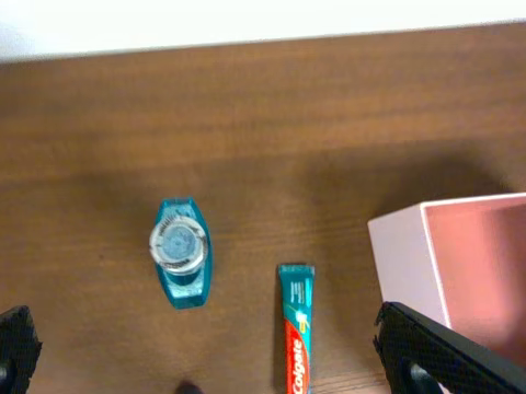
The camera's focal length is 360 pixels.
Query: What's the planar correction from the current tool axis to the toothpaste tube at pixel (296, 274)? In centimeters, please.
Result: Right by 8.5cm, then down by 15.4cm.
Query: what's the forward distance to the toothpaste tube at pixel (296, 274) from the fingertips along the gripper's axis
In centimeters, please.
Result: 21.6cm.
